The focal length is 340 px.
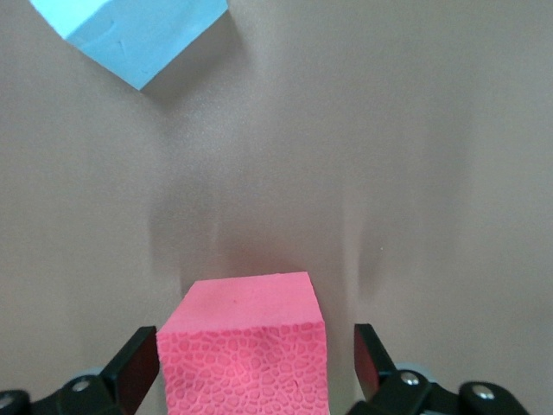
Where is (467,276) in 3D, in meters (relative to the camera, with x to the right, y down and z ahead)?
(0.101, 0.036, 0.178)

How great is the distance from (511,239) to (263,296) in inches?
5.36

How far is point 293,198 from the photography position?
0.173m

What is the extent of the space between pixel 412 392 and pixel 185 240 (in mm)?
123

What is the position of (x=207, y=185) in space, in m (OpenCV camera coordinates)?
(-0.036, -0.012, 0.172)

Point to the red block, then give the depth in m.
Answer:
[246, 350], 0.114 m

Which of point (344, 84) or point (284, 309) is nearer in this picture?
point (284, 309)

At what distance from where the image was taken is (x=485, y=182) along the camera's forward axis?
0.173 metres

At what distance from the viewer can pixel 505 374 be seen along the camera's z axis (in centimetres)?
18.4

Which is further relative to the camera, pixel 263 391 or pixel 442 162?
pixel 442 162

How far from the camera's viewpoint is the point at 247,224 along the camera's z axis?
0.174 meters

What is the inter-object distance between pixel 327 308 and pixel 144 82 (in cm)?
14.9

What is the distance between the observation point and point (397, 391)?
0.098 meters

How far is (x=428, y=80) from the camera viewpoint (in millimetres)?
167

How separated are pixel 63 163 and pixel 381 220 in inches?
6.58

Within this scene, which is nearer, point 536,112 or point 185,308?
point 185,308

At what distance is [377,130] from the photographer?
170mm

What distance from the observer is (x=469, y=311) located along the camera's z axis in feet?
0.590
